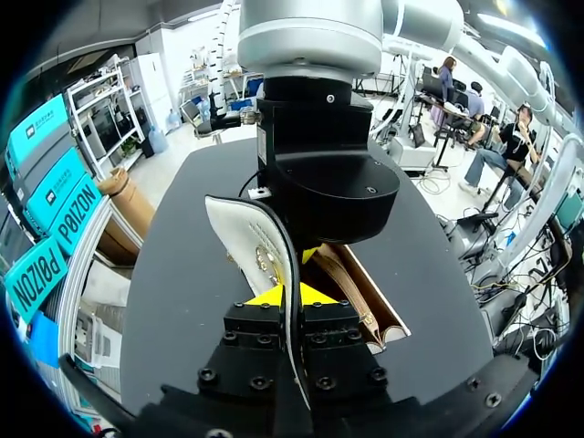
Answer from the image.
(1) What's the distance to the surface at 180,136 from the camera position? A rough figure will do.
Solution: 309 centimeters
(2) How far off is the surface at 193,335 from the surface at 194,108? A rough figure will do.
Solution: 179 centimeters
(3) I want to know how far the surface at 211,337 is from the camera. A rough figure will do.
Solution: 23 centimeters
